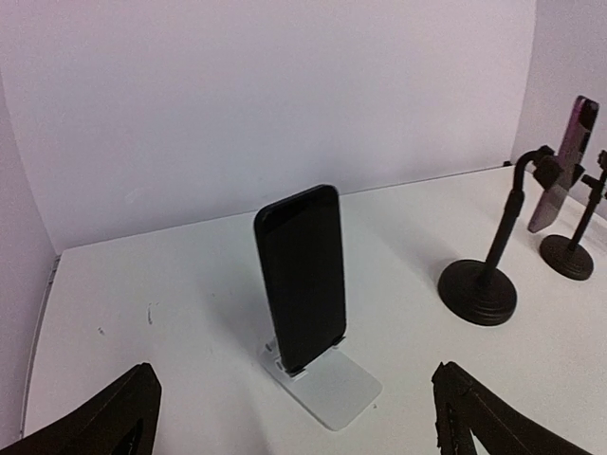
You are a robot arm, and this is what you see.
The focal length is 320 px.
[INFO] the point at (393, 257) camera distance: 44.7 centimeters
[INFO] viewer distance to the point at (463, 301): 34.9 centimeters
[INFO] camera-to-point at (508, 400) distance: 24.2 centimeters
